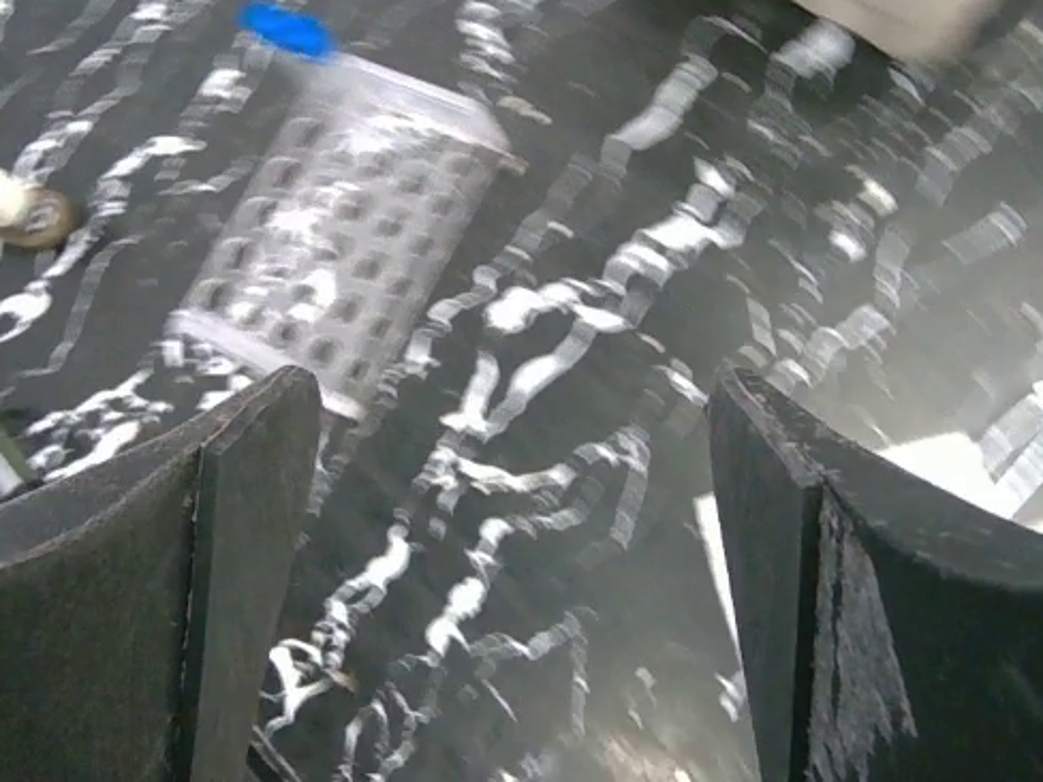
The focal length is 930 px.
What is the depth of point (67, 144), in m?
0.454
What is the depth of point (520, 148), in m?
0.393
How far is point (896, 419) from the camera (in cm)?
32.5
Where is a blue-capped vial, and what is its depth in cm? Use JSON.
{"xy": [285, 26], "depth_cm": 33.4}
